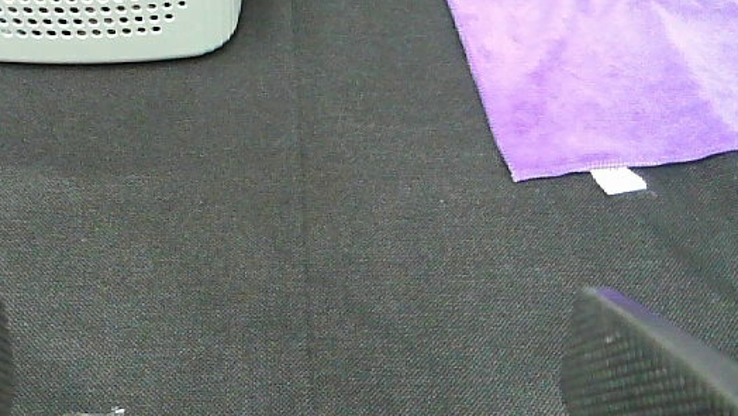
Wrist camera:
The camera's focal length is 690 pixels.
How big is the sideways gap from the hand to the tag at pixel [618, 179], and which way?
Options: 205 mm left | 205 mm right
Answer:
205 mm right
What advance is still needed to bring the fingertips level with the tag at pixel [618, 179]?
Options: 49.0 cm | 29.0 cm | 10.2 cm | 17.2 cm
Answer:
29.0 cm
